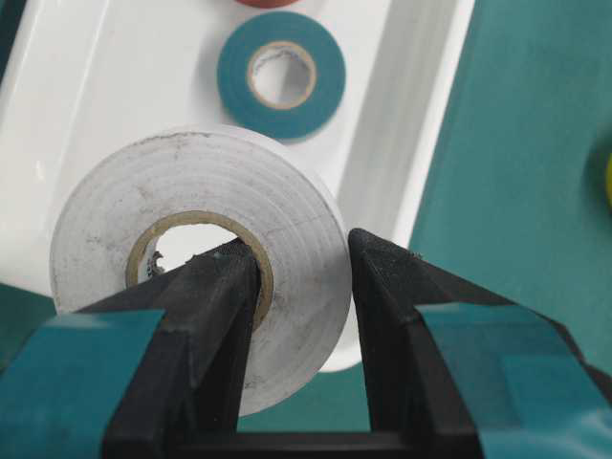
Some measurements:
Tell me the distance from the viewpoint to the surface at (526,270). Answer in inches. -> 13.7
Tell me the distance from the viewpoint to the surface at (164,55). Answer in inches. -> 13.7
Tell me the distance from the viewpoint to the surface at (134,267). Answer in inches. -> 5.5
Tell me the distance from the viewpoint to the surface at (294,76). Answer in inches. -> 13.6
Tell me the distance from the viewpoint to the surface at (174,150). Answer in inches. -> 5.3
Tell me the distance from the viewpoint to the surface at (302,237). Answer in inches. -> 5.6
